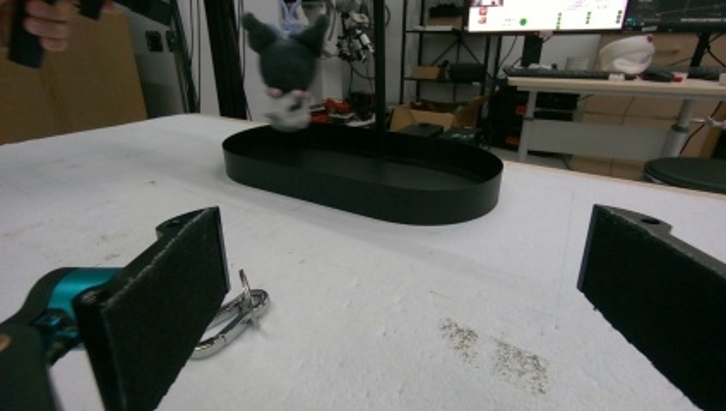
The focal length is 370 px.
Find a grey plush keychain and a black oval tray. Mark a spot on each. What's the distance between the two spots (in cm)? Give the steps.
Grey plush keychain: pixel (288, 52), depth: about 40.0 cm
Black oval tray: pixel (427, 192), depth: about 27.7 cm
Gap across the image: about 20.1 cm
Depth gap = 40.0 - 27.7 = 12.3 cm
Distance = sqrt(gap across the image^2 + depth gap^2) = sqrt(20.1^2 + 12.3^2) = 23.6 cm
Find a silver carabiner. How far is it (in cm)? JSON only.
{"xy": [240, 312], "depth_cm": 19.2}
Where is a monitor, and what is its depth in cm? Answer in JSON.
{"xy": [678, 17], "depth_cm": 136.1}
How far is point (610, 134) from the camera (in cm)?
163.4
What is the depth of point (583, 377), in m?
0.160
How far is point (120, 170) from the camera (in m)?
0.405
